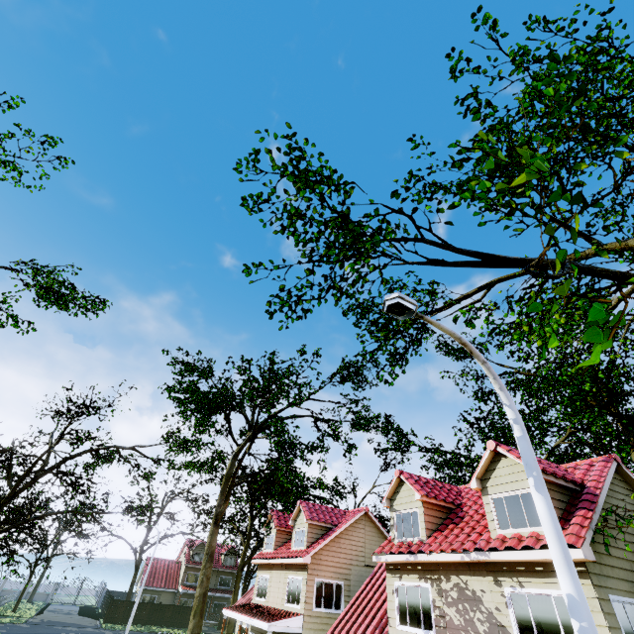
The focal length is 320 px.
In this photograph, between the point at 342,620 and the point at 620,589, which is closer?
the point at 620,589

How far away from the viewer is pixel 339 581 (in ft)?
61.9

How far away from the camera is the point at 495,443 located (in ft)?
36.6

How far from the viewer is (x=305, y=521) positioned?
2002 centimetres

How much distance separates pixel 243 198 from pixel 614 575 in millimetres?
14557

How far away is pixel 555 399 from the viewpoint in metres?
20.3

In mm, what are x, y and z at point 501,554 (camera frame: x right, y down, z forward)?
(5514, 7081, 9461)

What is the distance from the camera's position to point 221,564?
49.8 metres

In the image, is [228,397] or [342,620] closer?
[342,620]

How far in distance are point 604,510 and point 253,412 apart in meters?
35.5

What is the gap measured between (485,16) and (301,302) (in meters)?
8.64

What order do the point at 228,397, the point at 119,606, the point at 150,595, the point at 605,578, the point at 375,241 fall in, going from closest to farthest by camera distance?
1. the point at 375,241
2. the point at 605,578
3. the point at 228,397
4. the point at 119,606
5. the point at 150,595

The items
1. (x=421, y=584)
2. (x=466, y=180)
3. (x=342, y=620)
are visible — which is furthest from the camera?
(x=342, y=620)

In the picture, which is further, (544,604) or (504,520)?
(504,520)

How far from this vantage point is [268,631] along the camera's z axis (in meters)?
16.1

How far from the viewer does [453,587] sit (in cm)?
1080

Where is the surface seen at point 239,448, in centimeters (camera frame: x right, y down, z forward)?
(-875, 1478, 3569)

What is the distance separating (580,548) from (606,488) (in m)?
2.91

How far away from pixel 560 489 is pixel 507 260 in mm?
8182

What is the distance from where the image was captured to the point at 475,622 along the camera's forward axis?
9805mm

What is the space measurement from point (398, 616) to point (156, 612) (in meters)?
44.5

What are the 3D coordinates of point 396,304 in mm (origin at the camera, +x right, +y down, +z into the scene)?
(1221, -190, 4855)

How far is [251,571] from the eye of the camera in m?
43.8
